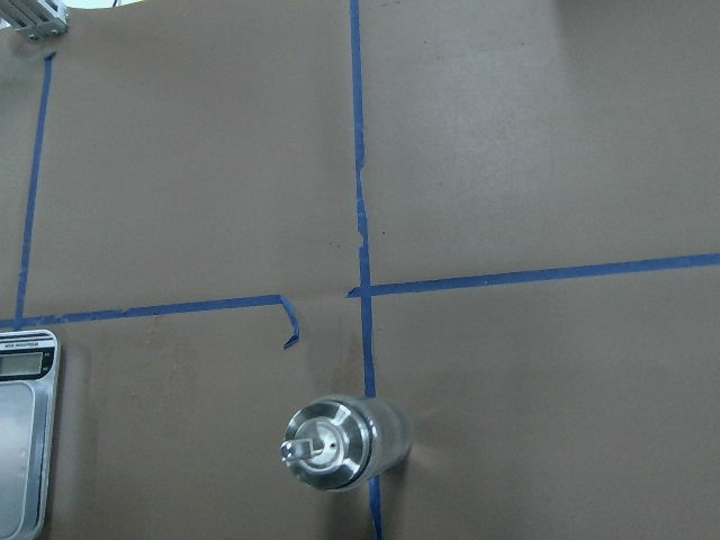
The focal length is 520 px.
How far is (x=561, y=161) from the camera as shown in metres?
0.49

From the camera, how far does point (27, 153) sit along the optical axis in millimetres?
633

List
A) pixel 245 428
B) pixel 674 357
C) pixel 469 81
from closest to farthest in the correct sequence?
pixel 674 357 < pixel 245 428 < pixel 469 81

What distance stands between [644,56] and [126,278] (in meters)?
0.57

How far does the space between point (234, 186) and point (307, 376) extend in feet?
0.72

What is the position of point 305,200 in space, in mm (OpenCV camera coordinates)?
(-58, -70, 540)

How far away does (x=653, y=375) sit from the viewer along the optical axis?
434mm

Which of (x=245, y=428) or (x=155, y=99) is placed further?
(x=155, y=99)

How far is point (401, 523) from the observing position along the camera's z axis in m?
0.44

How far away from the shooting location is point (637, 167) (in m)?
0.48

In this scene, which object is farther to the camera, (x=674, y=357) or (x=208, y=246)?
(x=208, y=246)

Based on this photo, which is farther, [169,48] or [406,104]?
[169,48]

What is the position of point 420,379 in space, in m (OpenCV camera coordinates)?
(0.053, 0.101, 0.471)

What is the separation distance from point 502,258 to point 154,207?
0.38m

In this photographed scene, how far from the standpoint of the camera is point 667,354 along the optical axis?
1.428 feet

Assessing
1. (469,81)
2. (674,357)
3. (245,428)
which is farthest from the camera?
(469,81)

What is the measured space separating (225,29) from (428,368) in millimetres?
459

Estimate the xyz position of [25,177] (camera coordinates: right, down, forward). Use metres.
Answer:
(-0.404, -0.110, 0.624)

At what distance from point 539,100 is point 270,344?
0.36 m

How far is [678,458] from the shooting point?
1.361 ft

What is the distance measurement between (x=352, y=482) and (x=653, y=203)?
14.26 inches

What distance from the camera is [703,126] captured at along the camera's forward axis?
0.48 m

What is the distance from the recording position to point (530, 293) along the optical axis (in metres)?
0.47
